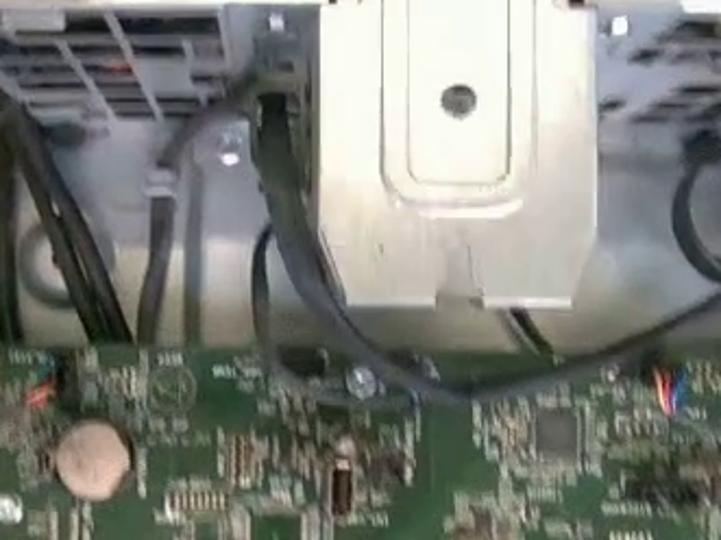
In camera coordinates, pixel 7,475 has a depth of 21.9cm.
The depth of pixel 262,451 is 22.8cm.
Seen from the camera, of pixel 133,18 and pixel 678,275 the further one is pixel 678,275.
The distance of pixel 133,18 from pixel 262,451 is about 11.9cm.
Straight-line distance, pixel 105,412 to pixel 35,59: 9.3cm.
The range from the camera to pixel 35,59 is 17.9cm.
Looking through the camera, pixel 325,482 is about 22.9cm away.
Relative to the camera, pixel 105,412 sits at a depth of 22.2cm.
